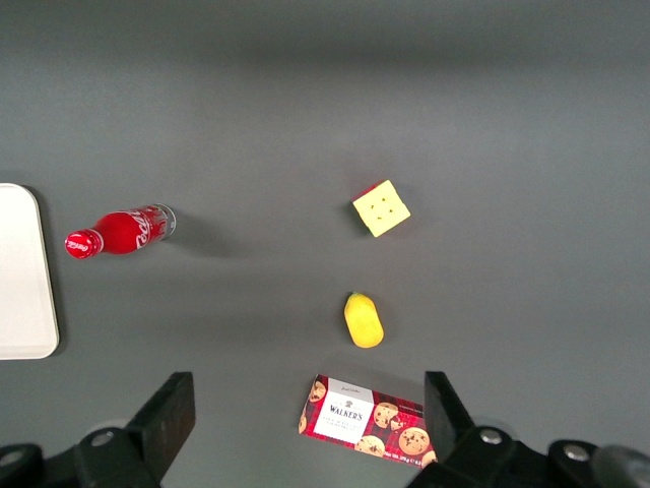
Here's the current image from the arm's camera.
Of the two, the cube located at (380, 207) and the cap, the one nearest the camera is the cap.
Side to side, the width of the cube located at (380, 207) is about 5.5 centimetres.
